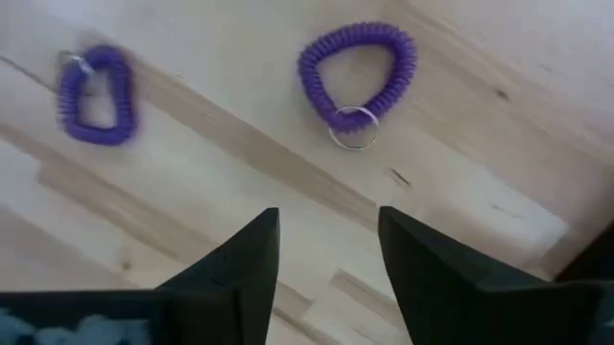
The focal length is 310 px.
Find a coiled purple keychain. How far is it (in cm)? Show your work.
Pixel: (366, 34)
Opposite edges: (324, 119), (383, 23)
Size in pixels = sqrt((383 - 324)**2 + (119 - 23)**2) = 113 px
Physical size ~ 5.0 cm
Depth = focal length * physical size / size in pixels = 310 * 5.0 / 113 = 13.7 cm
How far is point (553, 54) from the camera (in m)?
0.135
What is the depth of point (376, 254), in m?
0.169
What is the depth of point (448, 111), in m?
0.147
